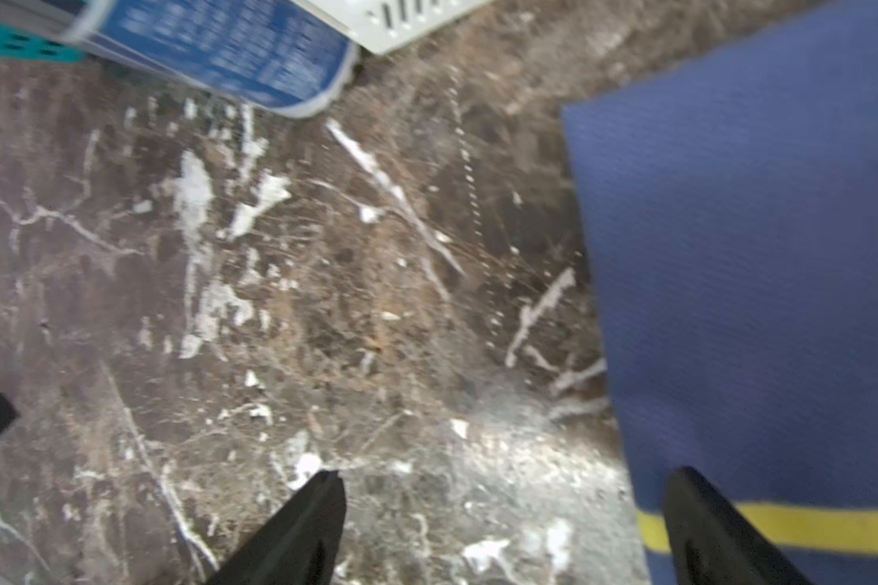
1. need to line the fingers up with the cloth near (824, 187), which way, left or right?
Right
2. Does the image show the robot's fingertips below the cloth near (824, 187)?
Yes
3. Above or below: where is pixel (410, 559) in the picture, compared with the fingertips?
Below
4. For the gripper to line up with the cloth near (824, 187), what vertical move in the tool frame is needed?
Up: 0.06 metres
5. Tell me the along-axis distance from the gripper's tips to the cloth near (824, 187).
Roughly 0.02 metres
